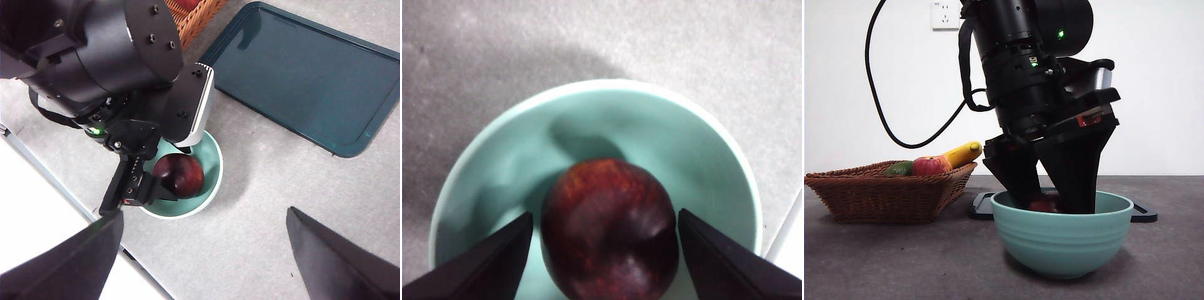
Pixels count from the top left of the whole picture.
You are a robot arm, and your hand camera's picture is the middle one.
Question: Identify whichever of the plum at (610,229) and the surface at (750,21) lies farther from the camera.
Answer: the surface at (750,21)

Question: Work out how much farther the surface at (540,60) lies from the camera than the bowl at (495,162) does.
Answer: 3.2 cm

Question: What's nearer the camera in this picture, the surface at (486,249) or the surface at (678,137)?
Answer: the surface at (486,249)

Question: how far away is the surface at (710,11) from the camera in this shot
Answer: 15.9 cm

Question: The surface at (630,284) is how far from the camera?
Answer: 9.7 cm

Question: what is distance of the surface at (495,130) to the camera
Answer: 9.3 cm

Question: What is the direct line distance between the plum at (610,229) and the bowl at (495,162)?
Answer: 5.3 cm

